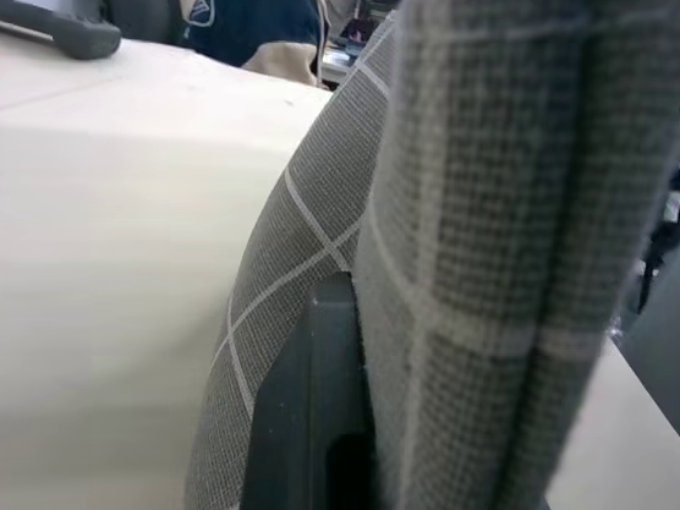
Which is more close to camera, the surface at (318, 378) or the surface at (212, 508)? The surface at (318, 378)
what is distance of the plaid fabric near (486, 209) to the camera 4.8 cm
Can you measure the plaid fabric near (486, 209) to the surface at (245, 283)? 7.8 cm
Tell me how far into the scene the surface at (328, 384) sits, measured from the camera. 6.1 cm
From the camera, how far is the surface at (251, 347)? 10.2 cm
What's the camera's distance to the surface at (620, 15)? 4.1 cm
